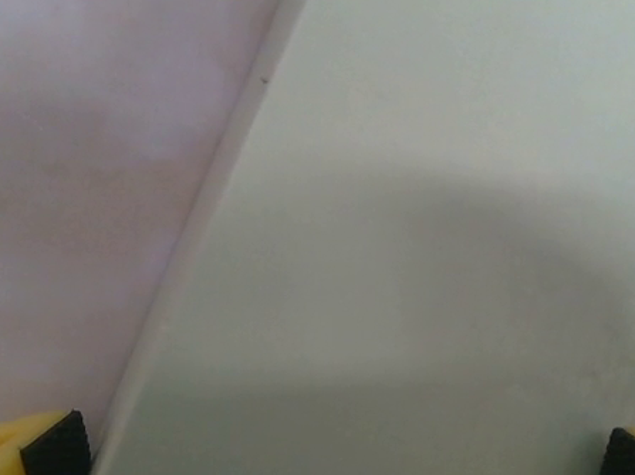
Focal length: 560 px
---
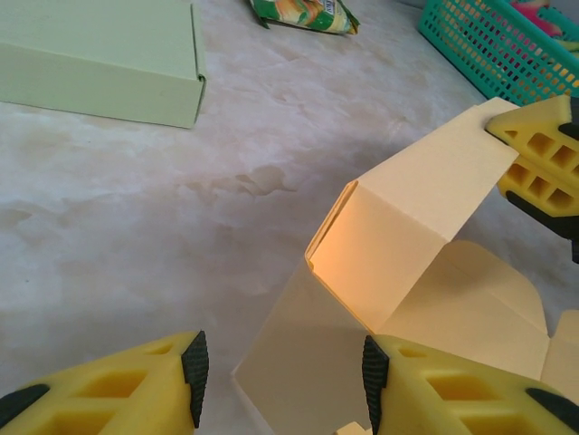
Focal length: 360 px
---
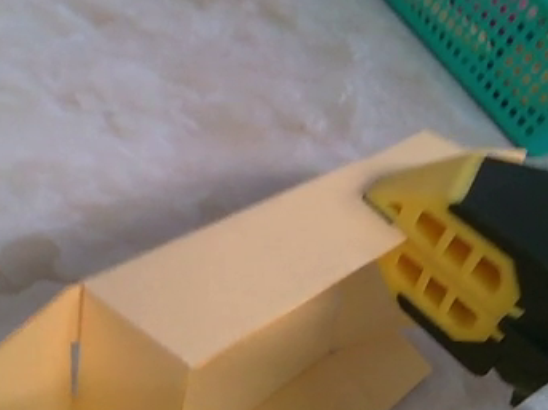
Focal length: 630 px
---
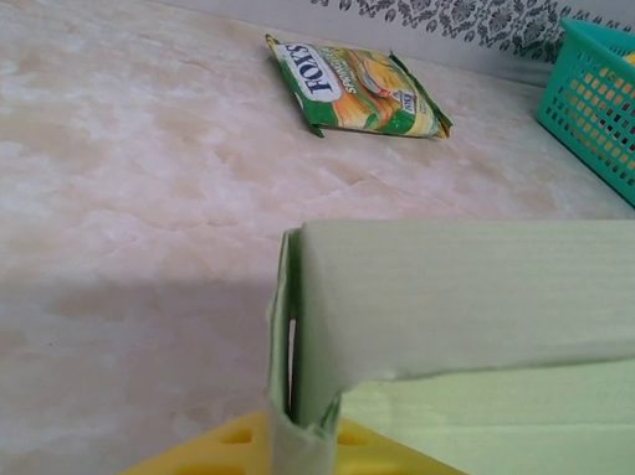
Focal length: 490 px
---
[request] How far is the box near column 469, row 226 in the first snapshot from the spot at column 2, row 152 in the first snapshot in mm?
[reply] 83
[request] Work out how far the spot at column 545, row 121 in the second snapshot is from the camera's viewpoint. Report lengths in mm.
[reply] 171
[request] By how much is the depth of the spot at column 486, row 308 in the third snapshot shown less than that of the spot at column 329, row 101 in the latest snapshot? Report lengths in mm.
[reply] 199
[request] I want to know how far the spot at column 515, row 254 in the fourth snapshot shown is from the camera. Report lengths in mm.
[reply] 73
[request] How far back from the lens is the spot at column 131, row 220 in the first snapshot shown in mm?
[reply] 104
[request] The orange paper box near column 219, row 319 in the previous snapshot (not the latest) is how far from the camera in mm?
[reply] 153
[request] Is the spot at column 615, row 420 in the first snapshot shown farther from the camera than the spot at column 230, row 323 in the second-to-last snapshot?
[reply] no
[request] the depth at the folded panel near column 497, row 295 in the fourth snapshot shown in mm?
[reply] 64
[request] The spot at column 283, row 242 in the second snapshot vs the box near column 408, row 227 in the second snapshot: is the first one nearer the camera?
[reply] no
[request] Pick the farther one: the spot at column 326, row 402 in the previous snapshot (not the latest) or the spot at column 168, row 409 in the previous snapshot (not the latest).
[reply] spot at column 326, row 402 in the previous snapshot (not the latest)
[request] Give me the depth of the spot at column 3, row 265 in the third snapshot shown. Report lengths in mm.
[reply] 243
